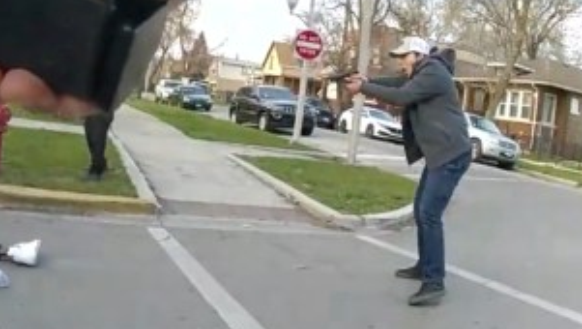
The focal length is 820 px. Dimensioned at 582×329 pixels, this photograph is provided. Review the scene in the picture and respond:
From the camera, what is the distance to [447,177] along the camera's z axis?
19.6ft

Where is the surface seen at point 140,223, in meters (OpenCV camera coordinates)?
(-1.38, 0.54, 7.42)

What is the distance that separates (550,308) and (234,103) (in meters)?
25.2

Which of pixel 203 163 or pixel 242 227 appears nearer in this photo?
pixel 242 227

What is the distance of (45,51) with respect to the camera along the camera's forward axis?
1.21m

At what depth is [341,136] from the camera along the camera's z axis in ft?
98.4

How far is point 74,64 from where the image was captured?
3.96ft

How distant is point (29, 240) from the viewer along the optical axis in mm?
5966

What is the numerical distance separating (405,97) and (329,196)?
4543mm

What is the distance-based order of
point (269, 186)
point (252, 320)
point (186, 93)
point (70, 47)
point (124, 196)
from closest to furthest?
point (70, 47) → point (252, 320) → point (124, 196) → point (269, 186) → point (186, 93)

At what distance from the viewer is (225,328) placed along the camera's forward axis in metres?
4.51

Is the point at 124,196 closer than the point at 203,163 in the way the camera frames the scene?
Yes

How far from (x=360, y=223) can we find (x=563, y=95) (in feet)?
126

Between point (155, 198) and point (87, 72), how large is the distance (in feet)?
24.4

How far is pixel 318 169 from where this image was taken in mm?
13463

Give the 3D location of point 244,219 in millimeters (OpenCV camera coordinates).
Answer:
(-488, 574, 8547)

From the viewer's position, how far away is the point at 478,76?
37.0 m

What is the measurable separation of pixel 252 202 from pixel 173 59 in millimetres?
62965

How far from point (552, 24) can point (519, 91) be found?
17.6 metres

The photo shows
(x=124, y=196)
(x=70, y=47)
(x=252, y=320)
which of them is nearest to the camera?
(x=70, y=47)

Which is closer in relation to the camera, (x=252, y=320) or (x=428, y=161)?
(x=252, y=320)

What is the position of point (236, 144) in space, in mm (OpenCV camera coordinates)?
(-1156, -431, 17383)

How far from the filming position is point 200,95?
43.6 meters
